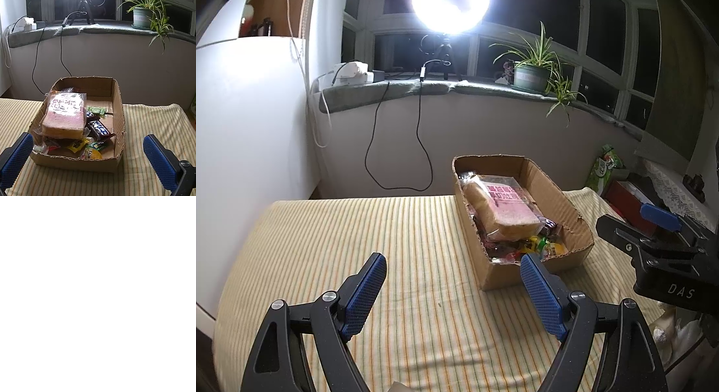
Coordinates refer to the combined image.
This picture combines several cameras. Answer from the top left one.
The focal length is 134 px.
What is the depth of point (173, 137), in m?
0.267
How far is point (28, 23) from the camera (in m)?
0.559
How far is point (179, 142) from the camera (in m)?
0.250
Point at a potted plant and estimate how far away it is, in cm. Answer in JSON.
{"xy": [142, 16], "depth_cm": 51.8}
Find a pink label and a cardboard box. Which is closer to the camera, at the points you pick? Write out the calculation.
Pink label: at (64, 117), depth ≈ 25.7 cm
Cardboard box: at (119, 98), depth ≈ 30.7 cm
Depths: 25.7 < 30.7
Answer: pink label
